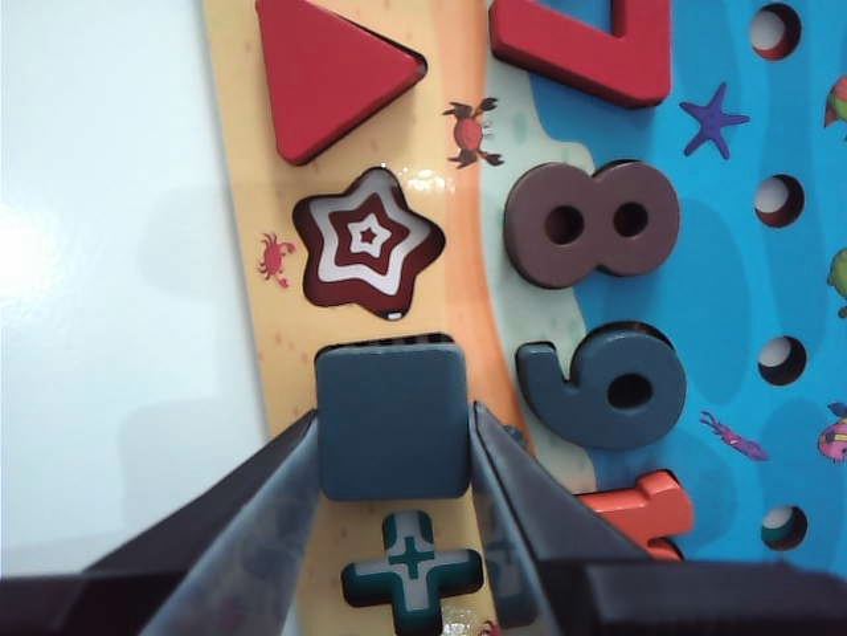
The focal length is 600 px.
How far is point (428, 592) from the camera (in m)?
0.15
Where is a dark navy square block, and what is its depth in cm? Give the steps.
Position in the image: (392, 403)
Edges: (391, 344), (395, 496)
Span in the image = √((395 - 391)² + (496 - 344)²) = 152 px
Physical span ≈ 3.1 cm
Distance = focal length × physical span / span in the image = 600 × 3.1 / 152 = 12.2 cm
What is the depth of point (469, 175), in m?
0.13
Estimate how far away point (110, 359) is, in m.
0.13
